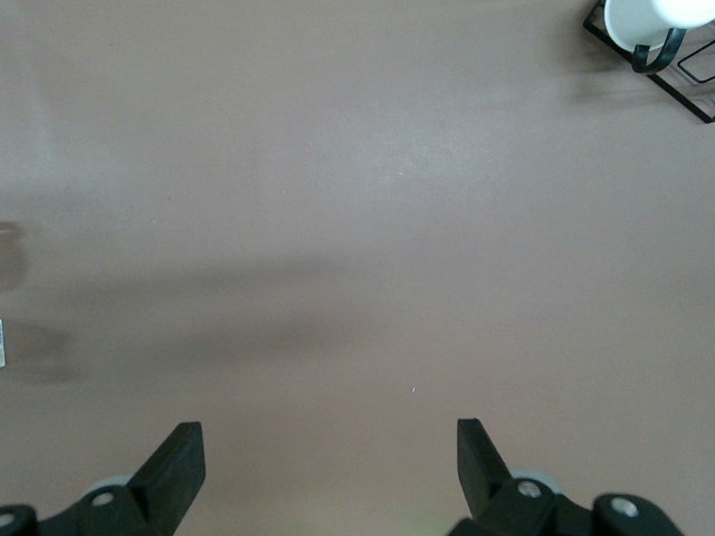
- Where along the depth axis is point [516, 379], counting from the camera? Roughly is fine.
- 63 cm from the camera.
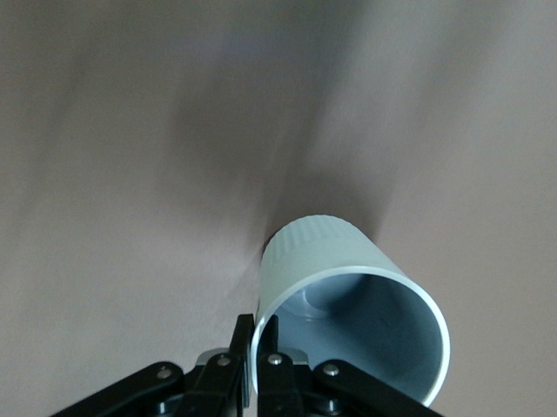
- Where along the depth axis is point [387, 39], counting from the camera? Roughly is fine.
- 21 cm from the camera.
